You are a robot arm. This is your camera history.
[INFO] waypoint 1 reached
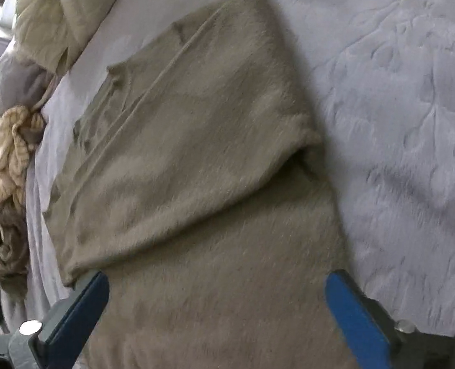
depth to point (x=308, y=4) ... 14.7cm
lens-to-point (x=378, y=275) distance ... 11.1cm
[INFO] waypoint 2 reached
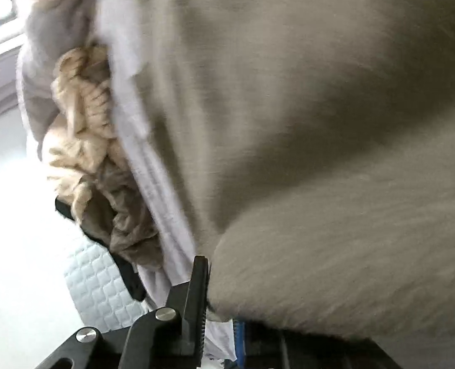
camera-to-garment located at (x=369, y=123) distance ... 6.9cm
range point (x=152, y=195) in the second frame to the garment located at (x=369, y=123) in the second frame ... 42.2cm
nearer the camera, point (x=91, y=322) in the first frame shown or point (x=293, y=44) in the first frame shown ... point (x=91, y=322) in the first frame shown
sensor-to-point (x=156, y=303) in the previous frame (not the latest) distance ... 20.1cm
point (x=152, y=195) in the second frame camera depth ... 45.1cm
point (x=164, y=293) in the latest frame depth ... 79.2cm
